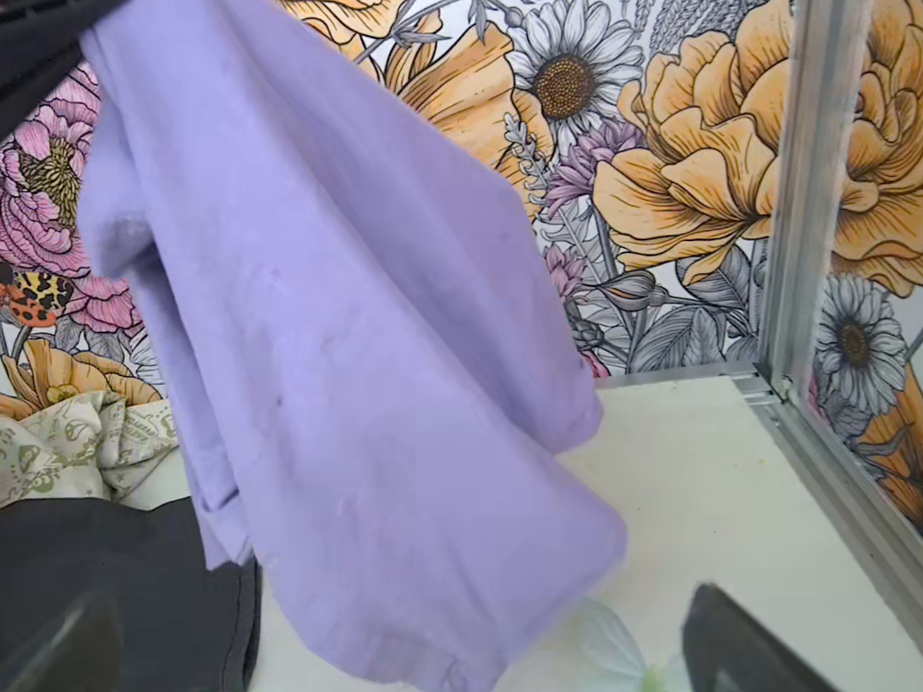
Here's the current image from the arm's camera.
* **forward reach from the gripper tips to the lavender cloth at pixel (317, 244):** 13.1 centimeters
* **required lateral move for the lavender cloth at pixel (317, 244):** left
